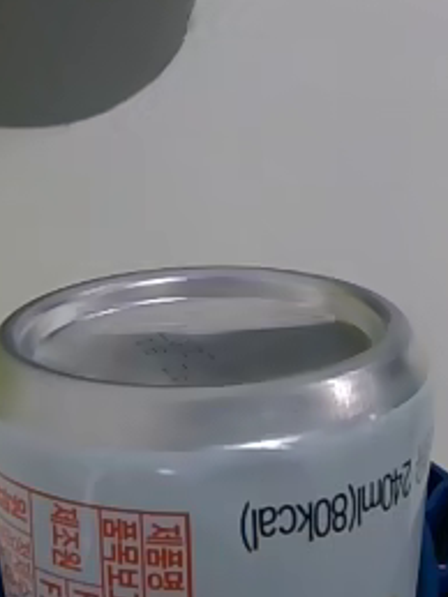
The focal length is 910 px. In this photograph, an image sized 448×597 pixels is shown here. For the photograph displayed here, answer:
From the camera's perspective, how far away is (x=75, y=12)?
33.8 centimetres

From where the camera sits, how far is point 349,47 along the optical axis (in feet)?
1.44

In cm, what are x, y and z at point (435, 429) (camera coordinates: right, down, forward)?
(8.1, 5.0, 35.6)

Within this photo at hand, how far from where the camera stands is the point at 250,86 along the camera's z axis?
0.42 m

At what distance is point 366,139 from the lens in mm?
416

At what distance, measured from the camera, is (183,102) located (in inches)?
16.48

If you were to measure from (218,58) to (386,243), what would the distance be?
0.12 metres

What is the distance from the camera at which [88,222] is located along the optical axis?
39.0cm

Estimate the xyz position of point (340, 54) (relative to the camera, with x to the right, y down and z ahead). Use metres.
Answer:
(0.057, -0.120, 0.436)

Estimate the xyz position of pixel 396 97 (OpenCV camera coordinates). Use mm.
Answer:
(82, -96, 427)

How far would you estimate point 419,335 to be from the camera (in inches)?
14.70

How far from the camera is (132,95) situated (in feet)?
1.37

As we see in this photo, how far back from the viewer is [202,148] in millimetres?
409
